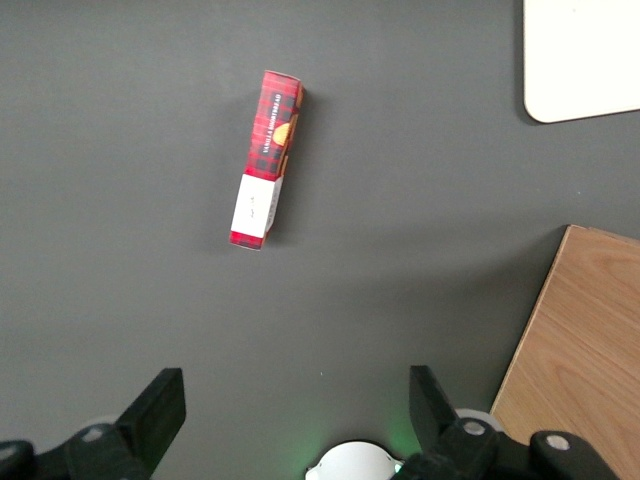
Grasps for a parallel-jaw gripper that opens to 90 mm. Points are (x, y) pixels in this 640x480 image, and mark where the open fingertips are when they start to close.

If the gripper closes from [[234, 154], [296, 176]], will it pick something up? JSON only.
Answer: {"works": true}

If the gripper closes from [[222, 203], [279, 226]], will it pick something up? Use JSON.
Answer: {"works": false, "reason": "off_balance"}

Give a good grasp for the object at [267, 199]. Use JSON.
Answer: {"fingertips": [[242, 158], [289, 170]]}

